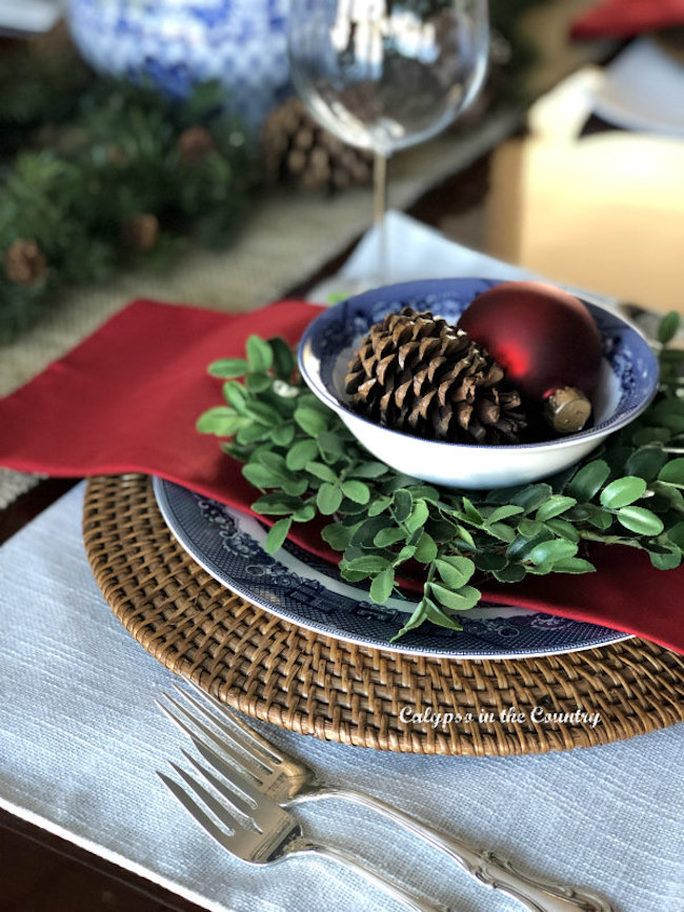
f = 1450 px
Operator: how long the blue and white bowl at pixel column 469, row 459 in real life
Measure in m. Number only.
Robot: 0.153
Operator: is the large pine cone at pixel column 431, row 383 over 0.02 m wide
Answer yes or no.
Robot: Yes
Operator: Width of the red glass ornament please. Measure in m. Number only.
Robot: 0.065
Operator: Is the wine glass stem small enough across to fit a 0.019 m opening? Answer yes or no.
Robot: Yes
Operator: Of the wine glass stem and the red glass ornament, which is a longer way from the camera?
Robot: wine glass stem
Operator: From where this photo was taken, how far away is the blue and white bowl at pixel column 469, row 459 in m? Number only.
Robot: 0.605
